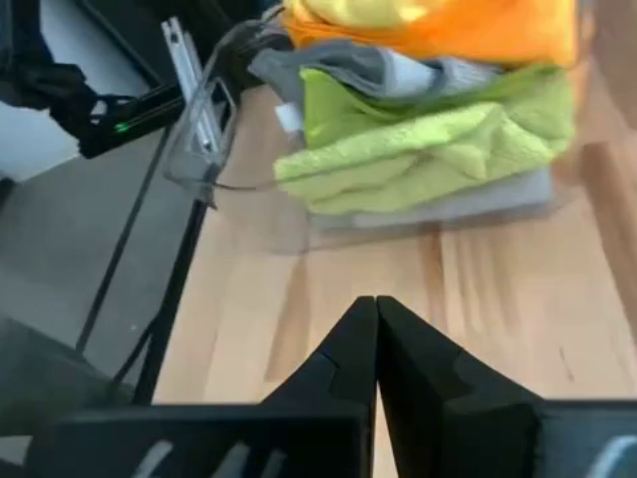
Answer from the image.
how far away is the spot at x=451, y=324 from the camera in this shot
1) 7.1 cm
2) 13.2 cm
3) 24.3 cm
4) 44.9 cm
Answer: 3
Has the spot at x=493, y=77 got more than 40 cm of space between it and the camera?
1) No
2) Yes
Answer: 1
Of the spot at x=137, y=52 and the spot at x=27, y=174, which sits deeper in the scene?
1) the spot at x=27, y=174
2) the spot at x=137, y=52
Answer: 1
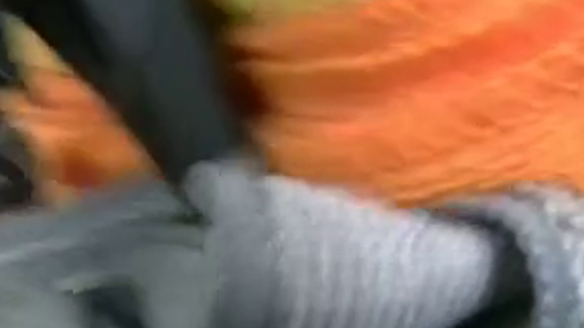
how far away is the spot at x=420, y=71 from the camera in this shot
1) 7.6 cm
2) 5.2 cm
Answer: 1
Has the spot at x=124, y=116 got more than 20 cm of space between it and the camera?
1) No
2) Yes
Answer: 1
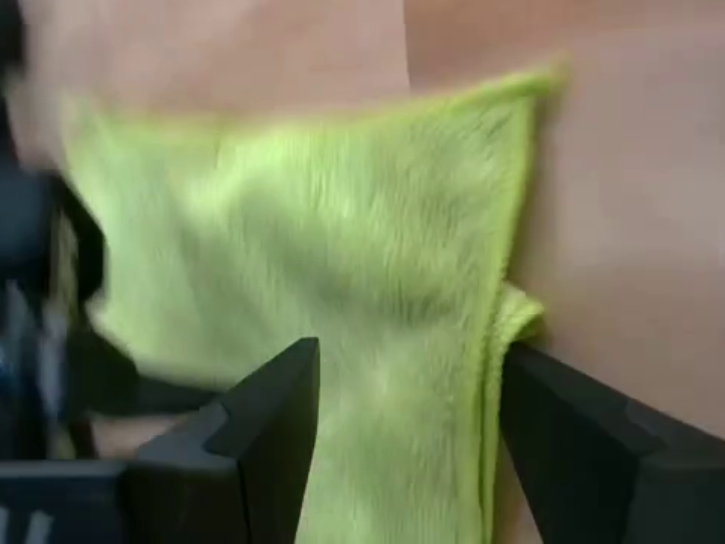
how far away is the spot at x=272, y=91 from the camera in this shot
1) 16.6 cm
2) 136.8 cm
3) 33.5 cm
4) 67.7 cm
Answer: 1
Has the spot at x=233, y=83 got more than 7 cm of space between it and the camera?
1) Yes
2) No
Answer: 1
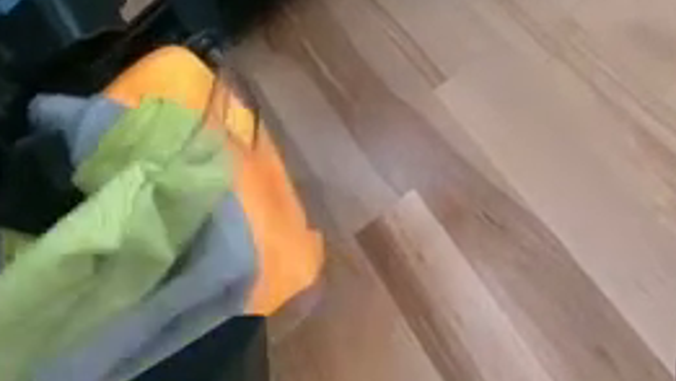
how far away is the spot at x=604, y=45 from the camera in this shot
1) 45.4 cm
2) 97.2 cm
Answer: 1
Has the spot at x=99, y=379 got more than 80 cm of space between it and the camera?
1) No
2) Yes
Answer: 1
